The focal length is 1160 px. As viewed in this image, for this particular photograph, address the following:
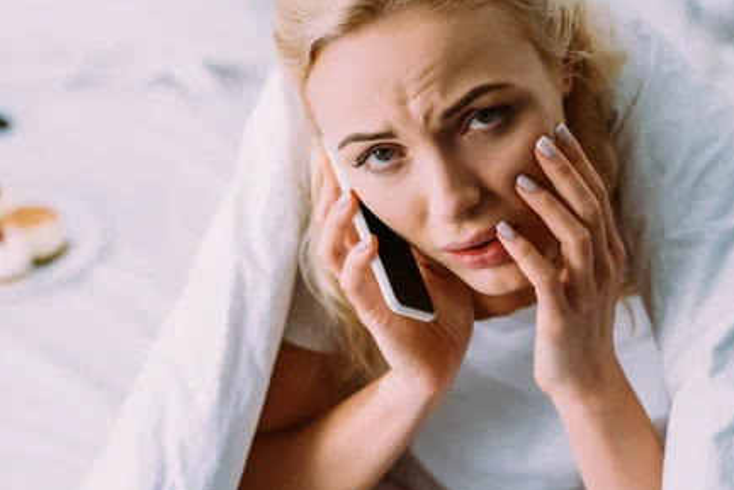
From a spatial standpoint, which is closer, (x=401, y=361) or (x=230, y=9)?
(x=401, y=361)

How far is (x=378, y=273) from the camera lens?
92 cm

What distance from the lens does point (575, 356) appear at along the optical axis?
0.87m

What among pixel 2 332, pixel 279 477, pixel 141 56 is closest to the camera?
pixel 279 477

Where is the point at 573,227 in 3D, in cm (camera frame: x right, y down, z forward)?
(15, -1, 84)

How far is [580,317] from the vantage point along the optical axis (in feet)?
2.86

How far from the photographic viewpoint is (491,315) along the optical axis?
41.6 inches

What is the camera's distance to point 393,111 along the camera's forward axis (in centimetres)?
84

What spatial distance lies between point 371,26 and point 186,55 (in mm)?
1248

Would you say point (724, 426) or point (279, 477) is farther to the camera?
point (279, 477)

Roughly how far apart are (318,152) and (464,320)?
0.62 ft

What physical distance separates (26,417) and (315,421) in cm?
37

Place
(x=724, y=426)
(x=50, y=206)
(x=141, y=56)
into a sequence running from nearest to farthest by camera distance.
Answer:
(x=724, y=426)
(x=50, y=206)
(x=141, y=56)

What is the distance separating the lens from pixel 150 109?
6.39ft

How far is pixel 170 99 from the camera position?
1.97 metres

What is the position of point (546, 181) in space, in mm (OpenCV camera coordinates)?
(134, -48, 876)

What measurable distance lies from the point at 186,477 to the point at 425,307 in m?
0.23

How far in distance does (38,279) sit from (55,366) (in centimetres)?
22

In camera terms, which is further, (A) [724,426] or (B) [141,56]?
(B) [141,56]

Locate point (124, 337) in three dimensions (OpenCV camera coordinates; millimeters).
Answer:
(-289, 110, 1372)

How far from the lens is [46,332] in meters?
1.39

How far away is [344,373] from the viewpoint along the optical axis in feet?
3.56

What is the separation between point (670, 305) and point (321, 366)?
327 mm
